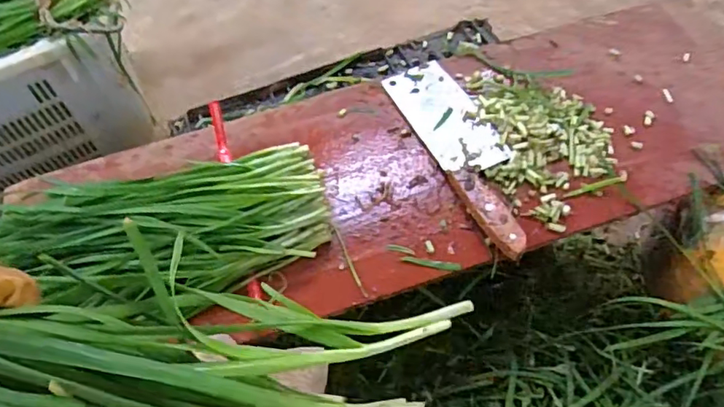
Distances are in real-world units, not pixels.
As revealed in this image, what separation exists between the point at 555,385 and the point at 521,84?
0.373 meters

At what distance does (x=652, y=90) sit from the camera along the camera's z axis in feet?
2.271

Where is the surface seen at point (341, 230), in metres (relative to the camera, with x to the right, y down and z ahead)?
(-0.022, 0.029, 0.586)

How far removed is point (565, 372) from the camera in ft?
2.295

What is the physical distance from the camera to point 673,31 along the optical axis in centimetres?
74.3

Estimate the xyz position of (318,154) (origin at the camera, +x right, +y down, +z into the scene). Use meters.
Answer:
(-0.050, -0.056, 0.630)

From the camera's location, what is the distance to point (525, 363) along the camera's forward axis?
70.3cm

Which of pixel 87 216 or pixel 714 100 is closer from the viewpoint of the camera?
pixel 87 216

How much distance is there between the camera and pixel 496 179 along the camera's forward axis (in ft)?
2.041

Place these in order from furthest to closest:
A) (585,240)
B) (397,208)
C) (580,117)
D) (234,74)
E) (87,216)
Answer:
(234,74), (585,240), (580,117), (397,208), (87,216)

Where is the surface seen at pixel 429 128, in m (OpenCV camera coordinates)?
(0.079, -0.088, 0.657)

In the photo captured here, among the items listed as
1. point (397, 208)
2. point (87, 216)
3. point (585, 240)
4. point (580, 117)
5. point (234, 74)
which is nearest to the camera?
point (87, 216)

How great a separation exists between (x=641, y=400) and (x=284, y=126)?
551 mm

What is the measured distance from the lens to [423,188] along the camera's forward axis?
614 mm

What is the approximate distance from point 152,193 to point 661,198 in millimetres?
532

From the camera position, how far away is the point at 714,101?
69.2cm

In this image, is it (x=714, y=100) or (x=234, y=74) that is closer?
(x=714, y=100)

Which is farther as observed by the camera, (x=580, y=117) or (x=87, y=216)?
(x=580, y=117)

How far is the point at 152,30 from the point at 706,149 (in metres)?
1.118

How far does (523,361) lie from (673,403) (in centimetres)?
18.1

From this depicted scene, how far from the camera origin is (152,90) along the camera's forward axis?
3.847 ft

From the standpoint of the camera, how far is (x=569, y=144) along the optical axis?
2.109ft

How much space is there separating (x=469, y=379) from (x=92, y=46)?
676mm
